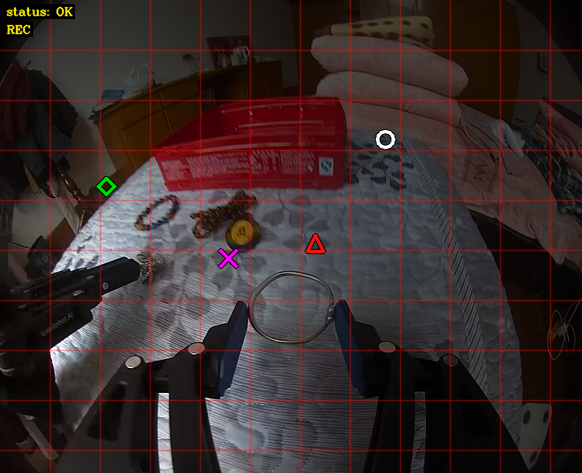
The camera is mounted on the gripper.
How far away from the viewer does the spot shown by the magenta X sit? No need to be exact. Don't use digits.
one hundred ninety millimetres
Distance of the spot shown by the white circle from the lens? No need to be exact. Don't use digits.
three hundred fifty-two millimetres
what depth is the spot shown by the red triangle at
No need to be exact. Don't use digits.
one hundred ninety-four millimetres
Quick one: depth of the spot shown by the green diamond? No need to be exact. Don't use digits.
one thousand three hundred sixty-seven millimetres
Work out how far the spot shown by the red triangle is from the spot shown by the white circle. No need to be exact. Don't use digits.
two hundred ninety-seven millimetres
